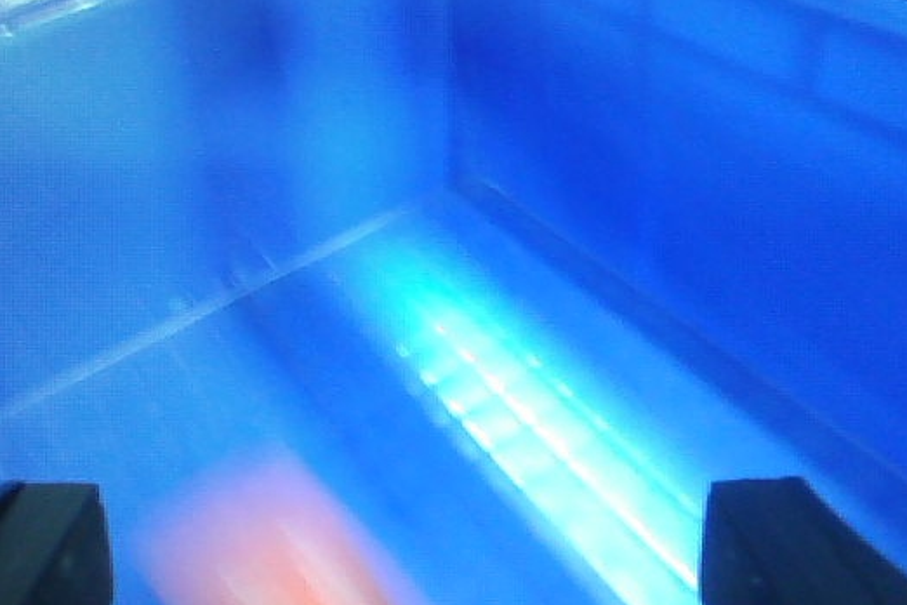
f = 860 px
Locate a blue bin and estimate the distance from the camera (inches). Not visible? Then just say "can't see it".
(642, 171), 13.9 inches
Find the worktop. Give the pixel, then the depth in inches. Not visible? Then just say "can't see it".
can't see it
